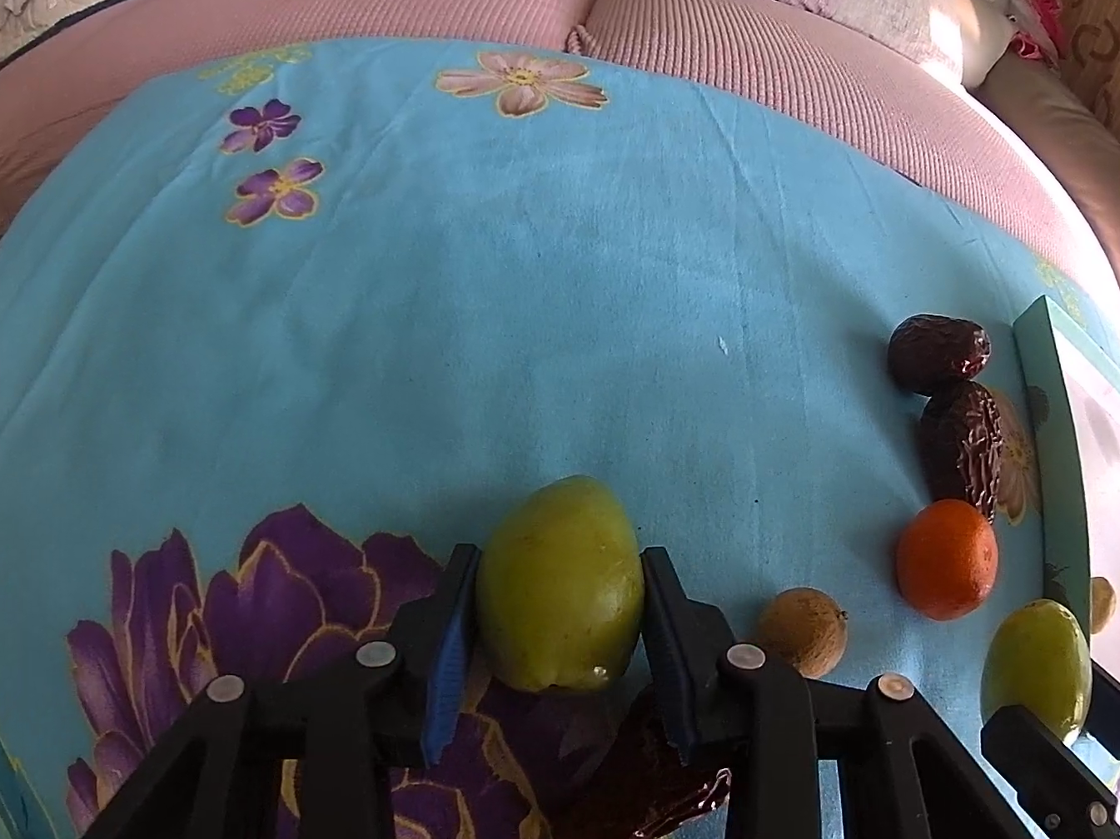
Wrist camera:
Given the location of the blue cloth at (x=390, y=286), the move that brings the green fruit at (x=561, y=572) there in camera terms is 0.054 m left, 0.073 m up and 0.059 m forward.
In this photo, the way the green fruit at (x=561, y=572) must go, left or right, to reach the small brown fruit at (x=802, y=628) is right.
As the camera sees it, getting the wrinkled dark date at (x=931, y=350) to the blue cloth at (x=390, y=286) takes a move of 0.194 m left, 0.017 m up and 0.002 m forward.
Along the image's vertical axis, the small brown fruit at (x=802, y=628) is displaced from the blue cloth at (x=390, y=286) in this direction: down.
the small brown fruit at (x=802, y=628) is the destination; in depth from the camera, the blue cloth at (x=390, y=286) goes closer
